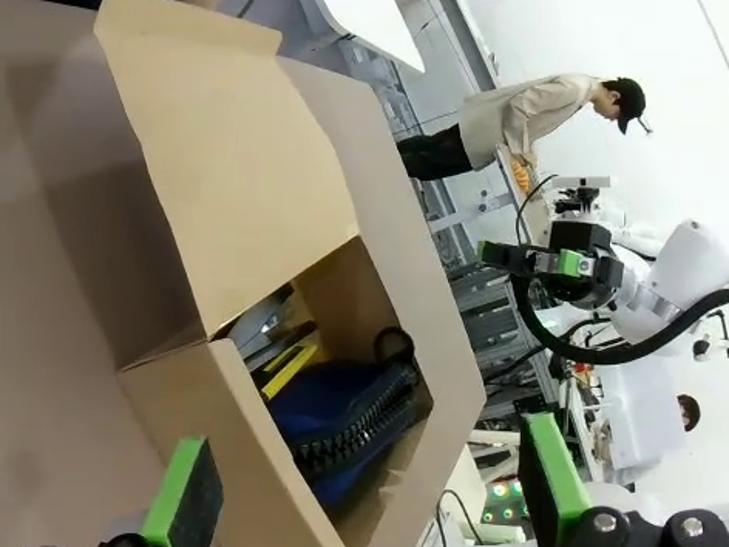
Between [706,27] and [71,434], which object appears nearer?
[71,434]

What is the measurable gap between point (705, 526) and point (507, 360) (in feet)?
8.119

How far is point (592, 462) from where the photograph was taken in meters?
2.387

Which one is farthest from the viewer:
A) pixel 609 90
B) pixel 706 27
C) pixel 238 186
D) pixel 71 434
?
pixel 706 27

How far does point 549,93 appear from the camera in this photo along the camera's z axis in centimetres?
219.3

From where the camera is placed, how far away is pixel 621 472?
2.317 meters

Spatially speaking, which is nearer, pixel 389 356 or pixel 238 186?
pixel 238 186

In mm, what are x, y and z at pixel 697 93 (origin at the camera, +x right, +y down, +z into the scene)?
(2377, -1292, 3374)

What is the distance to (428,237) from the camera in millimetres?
945

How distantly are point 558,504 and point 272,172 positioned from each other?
0.323 meters

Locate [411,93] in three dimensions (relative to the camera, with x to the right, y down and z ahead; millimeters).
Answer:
(349, -1329, 3988)

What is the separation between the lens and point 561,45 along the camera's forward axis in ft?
12.139

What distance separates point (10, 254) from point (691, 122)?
420.9cm

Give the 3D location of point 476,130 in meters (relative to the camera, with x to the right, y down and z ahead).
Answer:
(0.484, -0.618, 2.339)

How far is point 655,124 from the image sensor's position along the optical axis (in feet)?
11.710

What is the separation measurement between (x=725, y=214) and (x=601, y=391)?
2.057 m

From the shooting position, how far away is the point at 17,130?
300 millimetres

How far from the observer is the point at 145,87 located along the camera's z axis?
282 mm

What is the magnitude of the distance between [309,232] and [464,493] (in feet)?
3.370

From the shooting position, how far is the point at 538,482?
124mm

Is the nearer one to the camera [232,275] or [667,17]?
[232,275]

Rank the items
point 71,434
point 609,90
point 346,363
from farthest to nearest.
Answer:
point 609,90 > point 346,363 > point 71,434

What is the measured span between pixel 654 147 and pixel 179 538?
4.220 meters
